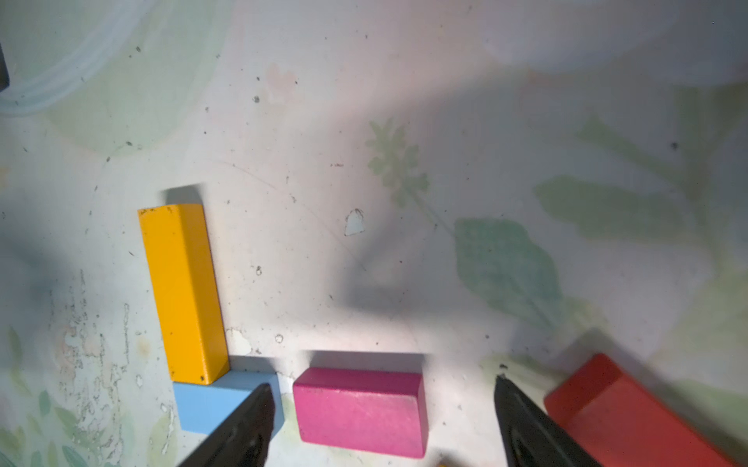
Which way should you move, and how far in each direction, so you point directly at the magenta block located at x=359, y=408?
The offset is 0.7 centimetres left and 2.6 centimetres down.
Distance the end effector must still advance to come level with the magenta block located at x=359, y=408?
Approximately 1.0 centimetres.
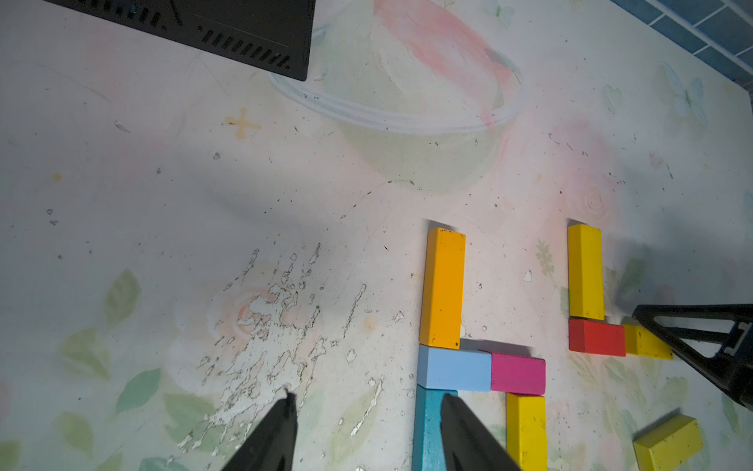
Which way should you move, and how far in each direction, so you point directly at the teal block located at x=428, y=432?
The offset is 4.3 centimetres right and 11.5 centimetres down.
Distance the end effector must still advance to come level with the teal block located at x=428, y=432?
Approximately 5.3 centimetres.
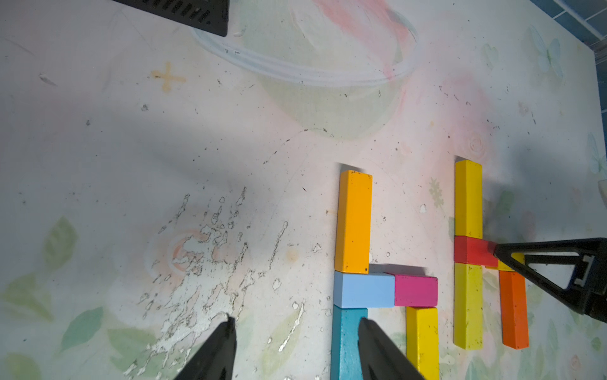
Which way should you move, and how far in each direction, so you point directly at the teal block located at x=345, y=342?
The offset is 4.1 centimetres right and 10.2 centimetres down.
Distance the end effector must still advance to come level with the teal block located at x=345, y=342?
Approximately 5.1 centimetres.
